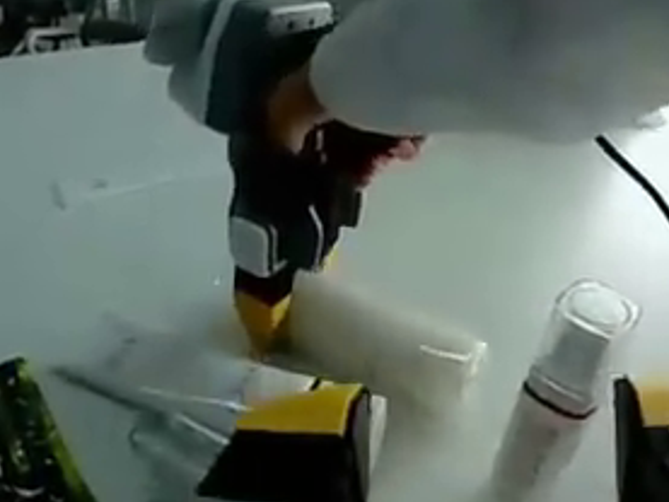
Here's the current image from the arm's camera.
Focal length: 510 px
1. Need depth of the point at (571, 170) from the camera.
587 mm
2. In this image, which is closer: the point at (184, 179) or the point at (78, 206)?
the point at (78, 206)
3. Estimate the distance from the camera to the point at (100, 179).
455 mm
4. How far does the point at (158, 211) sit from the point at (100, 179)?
88 mm
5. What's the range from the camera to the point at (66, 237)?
372 mm
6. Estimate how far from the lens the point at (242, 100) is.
227 mm
